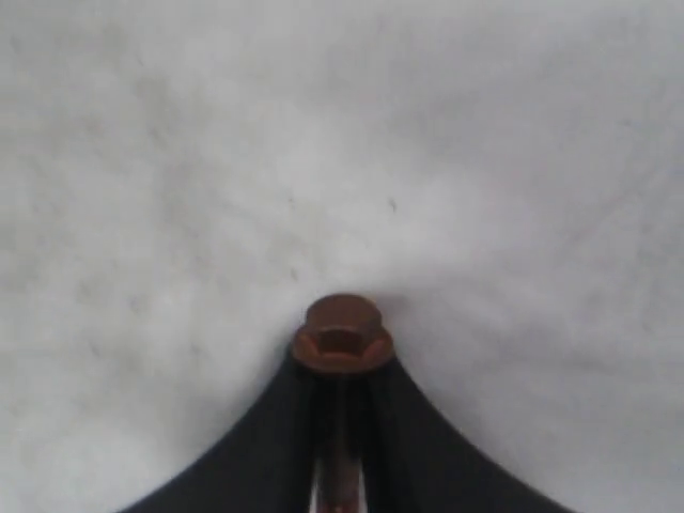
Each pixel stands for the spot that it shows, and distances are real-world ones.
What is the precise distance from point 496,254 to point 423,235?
1.6cm

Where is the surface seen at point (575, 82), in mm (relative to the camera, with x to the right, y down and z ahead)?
(46, -29, 104)

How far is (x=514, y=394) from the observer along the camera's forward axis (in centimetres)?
12.3

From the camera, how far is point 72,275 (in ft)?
0.387

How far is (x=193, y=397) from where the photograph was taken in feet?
0.411

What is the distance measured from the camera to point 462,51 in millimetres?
103

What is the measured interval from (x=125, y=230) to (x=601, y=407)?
0.376 feet

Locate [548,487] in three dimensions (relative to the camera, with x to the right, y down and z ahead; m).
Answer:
(0.050, 0.062, 0.128)

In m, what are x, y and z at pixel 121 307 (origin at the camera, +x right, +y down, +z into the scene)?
(-0.050, 0.017, 0.119)

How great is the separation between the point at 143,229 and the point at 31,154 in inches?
1.07

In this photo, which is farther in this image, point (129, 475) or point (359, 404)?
point (129, 475)

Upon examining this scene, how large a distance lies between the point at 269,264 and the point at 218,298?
0.015 metres

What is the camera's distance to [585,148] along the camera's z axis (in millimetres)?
107

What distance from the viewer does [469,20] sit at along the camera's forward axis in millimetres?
101

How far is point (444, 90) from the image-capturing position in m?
0.105

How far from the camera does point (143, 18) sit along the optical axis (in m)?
0.102

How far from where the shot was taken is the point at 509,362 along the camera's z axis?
0.396 feet

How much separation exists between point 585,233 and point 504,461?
0.189 feet

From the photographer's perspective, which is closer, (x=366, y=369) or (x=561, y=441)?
(x=366, y=369)

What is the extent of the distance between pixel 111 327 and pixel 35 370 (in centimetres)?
2.2
